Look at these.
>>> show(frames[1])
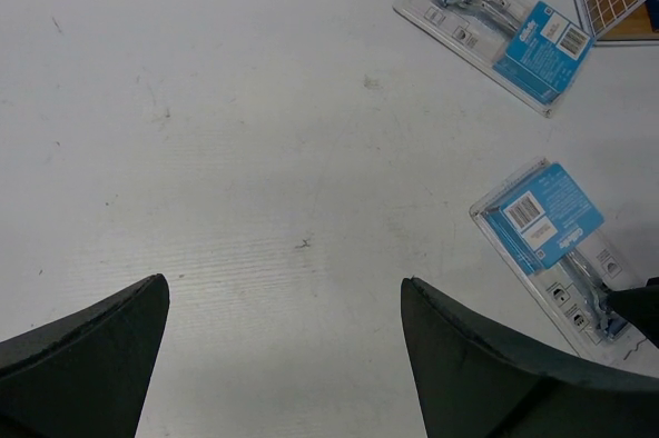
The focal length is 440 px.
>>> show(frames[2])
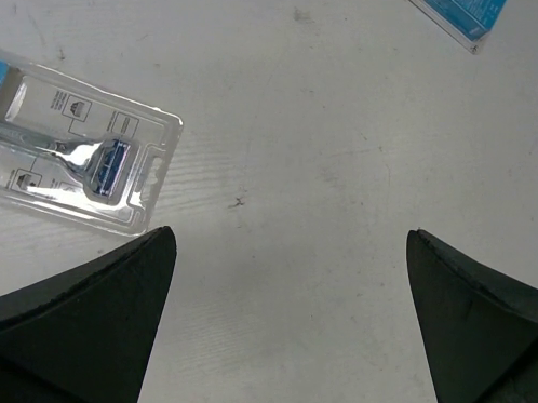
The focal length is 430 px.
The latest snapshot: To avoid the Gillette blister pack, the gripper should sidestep right.
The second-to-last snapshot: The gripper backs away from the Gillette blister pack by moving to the left.
